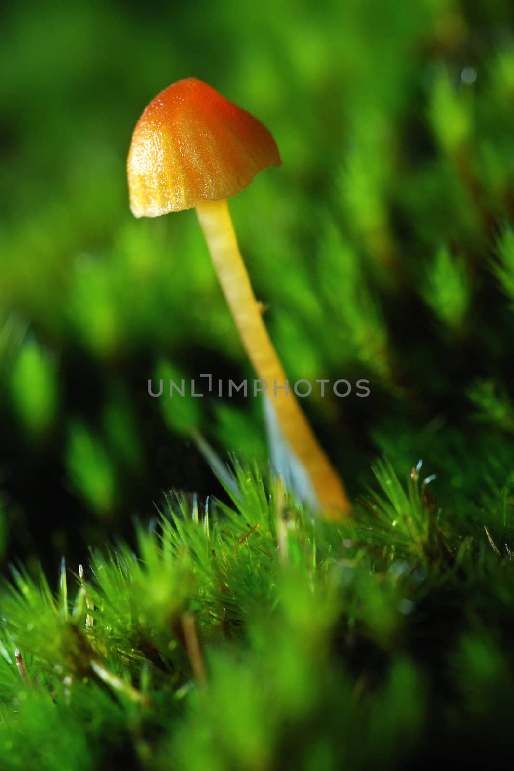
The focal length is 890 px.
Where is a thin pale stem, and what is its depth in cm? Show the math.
Location: (268, 355)
Endpoints: (201, 203), (335, 517)
Size in pixels = √((335 - 201)² + (517 - 203)²) = 341 px
Actual size ≈ 2.7 cm
Distance from the camera = focal length · actual size / size in pixels = 890 · 2.7 / 341 = 7.0 cm
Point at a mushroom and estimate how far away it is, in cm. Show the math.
Location: (204, 179)
Endpoints: (170, 87), (334, 516)
Size in pixels = √((334 - 170)² + (516 - 87)²) = 459 px
Actual size ≈ 3.3 cm
Distance from the camera = focal length · actual size / size in pixels = 890 · 3.3 / 459 = 6.4 cm
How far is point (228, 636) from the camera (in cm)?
5.8
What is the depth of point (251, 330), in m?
0.07
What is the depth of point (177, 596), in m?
0.06
